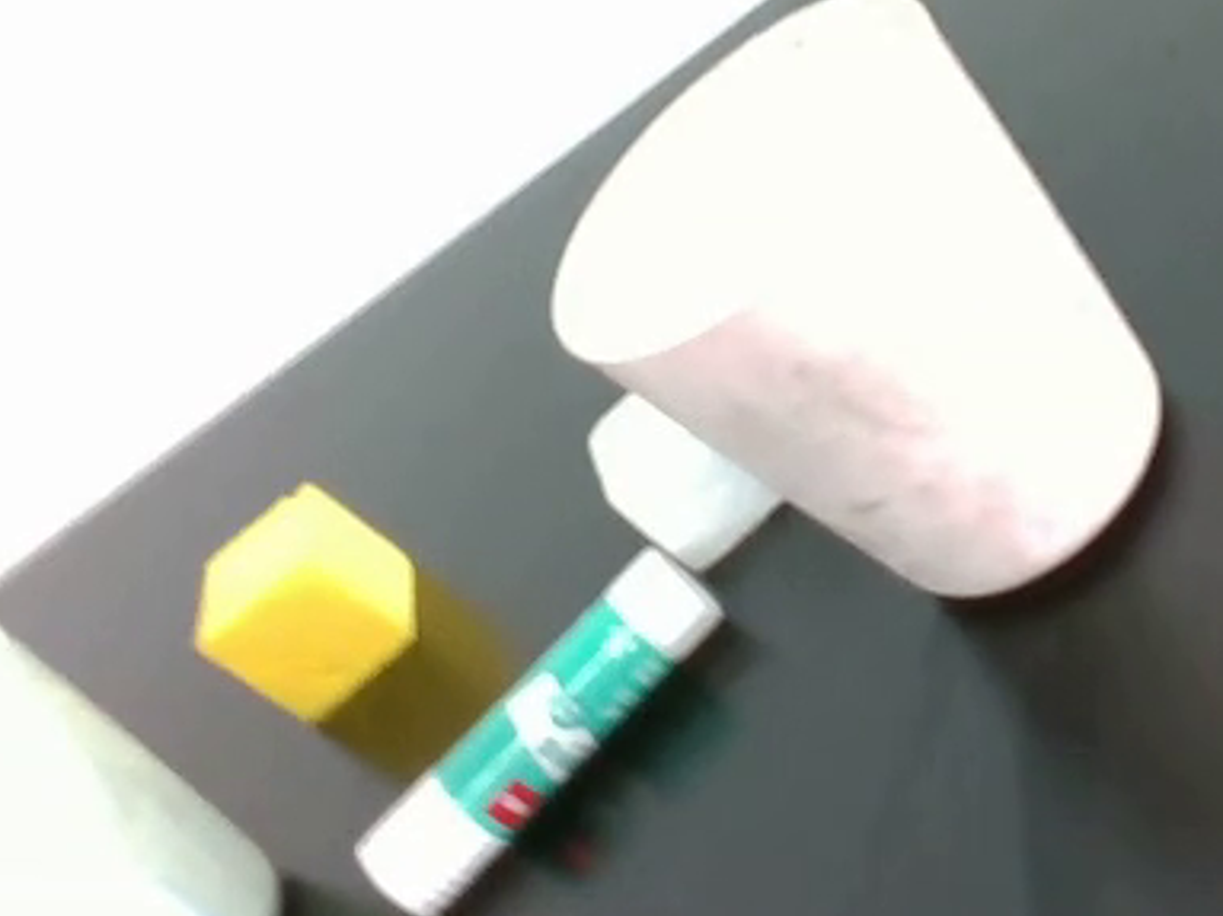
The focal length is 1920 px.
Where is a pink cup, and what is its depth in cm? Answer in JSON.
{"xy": [860, 349], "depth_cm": 25.4}
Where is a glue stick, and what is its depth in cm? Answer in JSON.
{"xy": [544, 738], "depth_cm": 34.2}
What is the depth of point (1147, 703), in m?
0.260
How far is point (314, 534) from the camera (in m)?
0.425
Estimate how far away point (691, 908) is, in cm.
30.0
